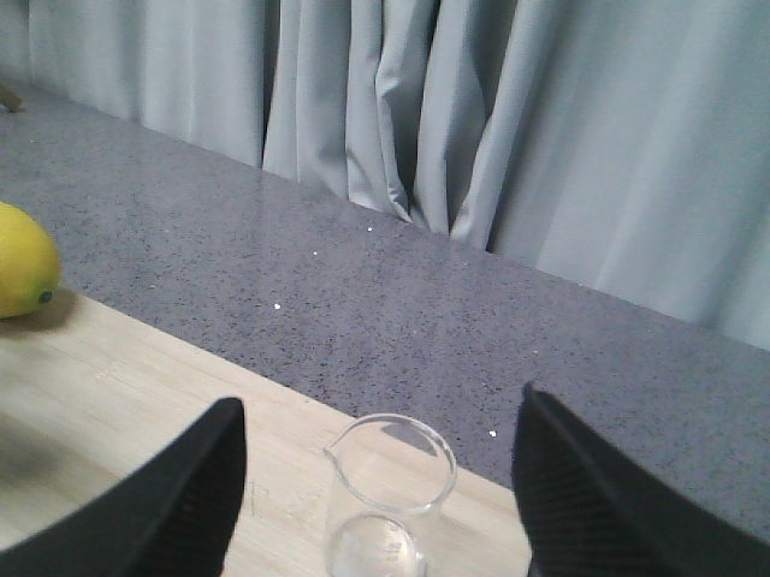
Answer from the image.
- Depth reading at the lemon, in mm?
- 333 mm
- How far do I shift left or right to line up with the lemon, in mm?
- 198 mm to the left
